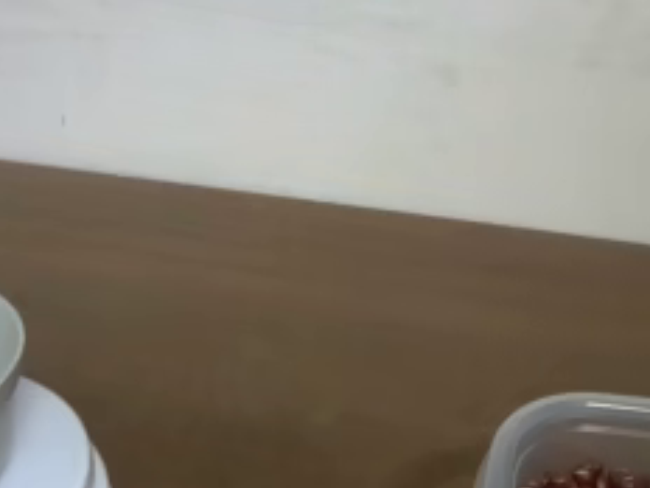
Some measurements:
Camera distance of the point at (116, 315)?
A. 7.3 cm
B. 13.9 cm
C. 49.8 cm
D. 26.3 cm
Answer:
C
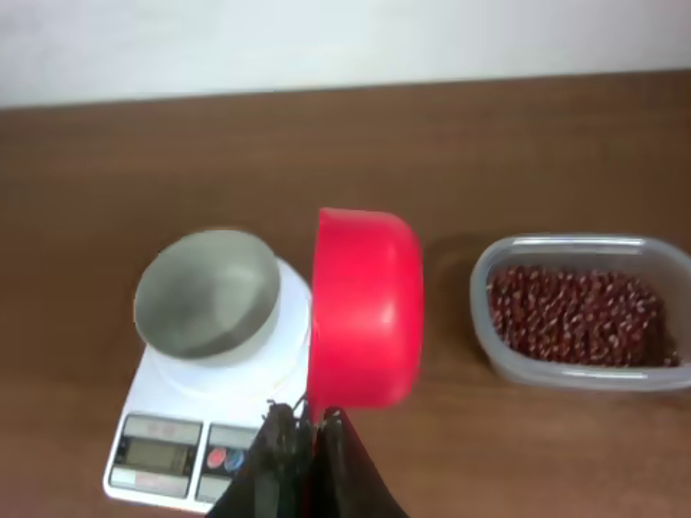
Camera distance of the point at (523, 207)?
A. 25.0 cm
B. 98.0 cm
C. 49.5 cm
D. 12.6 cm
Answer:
C
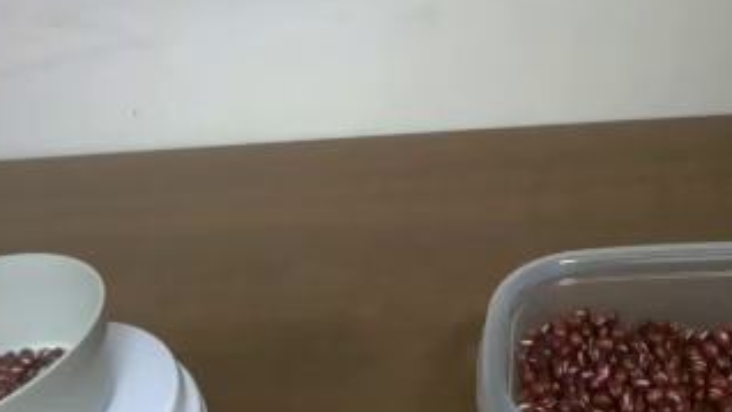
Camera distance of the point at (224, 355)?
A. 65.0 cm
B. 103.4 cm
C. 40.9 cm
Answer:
C
